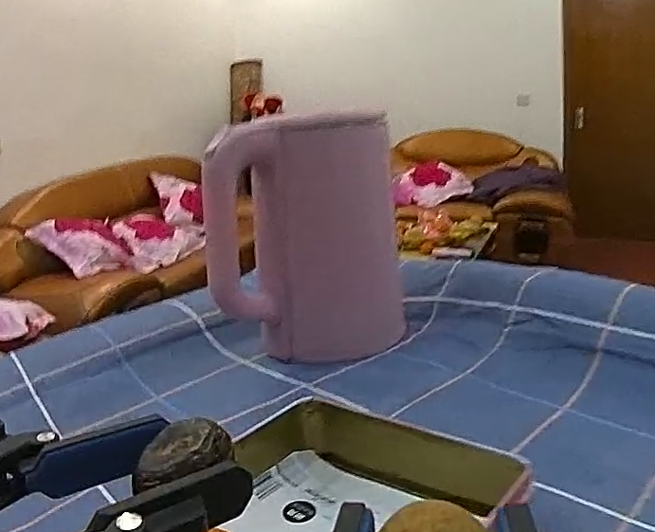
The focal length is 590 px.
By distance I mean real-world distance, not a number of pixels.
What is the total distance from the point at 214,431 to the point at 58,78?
3358 mm

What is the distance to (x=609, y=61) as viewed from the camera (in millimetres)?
3814

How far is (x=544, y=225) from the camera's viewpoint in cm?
321.1

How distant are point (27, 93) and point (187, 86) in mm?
1501

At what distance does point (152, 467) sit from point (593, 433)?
291 mm

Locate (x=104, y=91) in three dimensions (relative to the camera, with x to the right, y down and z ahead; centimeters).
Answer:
(-139.2, -110.8, 331.6)

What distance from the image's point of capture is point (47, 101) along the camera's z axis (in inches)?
113.89

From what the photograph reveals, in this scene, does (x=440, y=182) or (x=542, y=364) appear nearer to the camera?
(x=542, y=364)

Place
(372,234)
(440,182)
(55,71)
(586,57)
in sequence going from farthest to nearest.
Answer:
1. (586,57)
2. (440,182)
3. (55,71)
4. (372,234)

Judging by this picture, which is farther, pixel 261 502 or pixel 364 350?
pixel 364 350

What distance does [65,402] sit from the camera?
17.72 inches

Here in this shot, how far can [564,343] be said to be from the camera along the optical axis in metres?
0.438

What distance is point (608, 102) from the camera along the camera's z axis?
12.789ft

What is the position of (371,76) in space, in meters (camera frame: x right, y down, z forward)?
(0.295, -1.494, 4.402)

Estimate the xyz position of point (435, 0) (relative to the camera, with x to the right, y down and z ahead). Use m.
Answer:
(0.737, -2.075, 4.115)

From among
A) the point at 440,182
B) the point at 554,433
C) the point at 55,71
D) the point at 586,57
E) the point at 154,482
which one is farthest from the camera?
the point at 586,57

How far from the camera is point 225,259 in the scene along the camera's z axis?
465 mm

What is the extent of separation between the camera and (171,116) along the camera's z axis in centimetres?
394.7

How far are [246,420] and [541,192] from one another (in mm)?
3288

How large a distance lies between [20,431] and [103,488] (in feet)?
0.432

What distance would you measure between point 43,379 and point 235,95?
451.6 centimetres

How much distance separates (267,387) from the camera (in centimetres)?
46.2

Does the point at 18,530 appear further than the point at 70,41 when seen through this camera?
No
